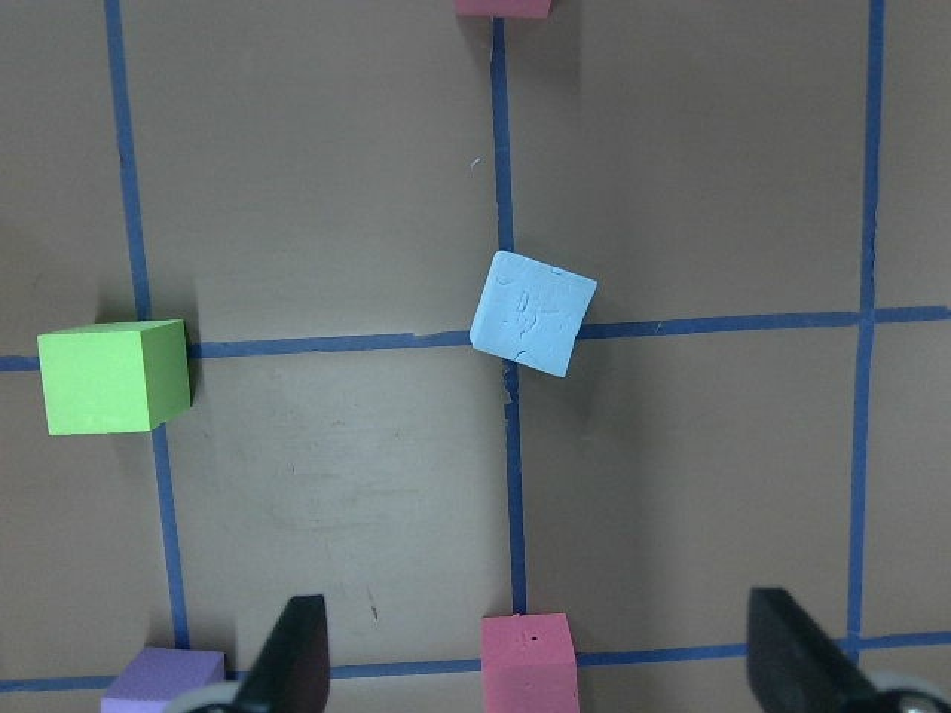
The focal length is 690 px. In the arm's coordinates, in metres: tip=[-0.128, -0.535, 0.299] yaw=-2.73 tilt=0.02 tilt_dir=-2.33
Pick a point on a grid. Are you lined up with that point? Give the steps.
Grid: pixel (870, 315)
Going straight down, the gripper lands at: (493, 396)
Offset right in the image ≈ 0.254 m
Offset up in the image ≈ 0.051 m
Image right, in the arm's axes = (cos(yaw), sin(yaw)) = (cos(-2.73), sin(-2.73)) = (-0.916, -0.400)
Image up, in the arm's axes = (-sin(yaw), cos(yaw)) = (0.400, -0.916)
Move = offset right × image right + offset up × image up = 0.254 × (-0.916, -0.400) + 0.051 × (0.400, -0.916) = (-0.212, -0.148) m
New position = tip + move = (-0.128, -0.535) + (-0.212, -0.148) = (-0.340, -0.683) m
Distance to move = √((-0.212)² + (-0.148)²) = 0.259 m
Lined up (within 0.02 m)? 0.259 ≥ 0.02, so no
